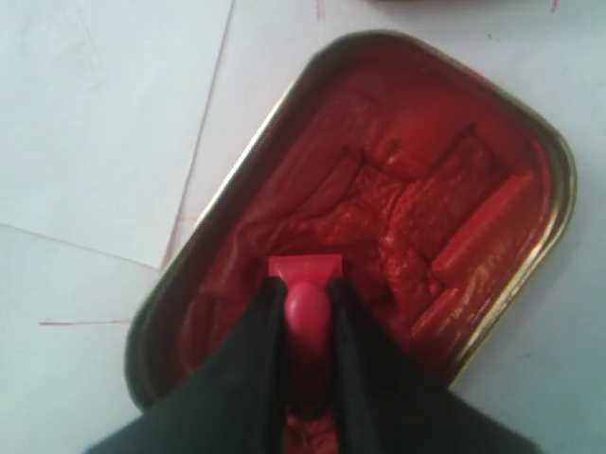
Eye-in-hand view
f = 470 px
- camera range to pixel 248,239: 13.8 centimeters
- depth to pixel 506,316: 13.5 centimeters
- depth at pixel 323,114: 13.7 centimeters
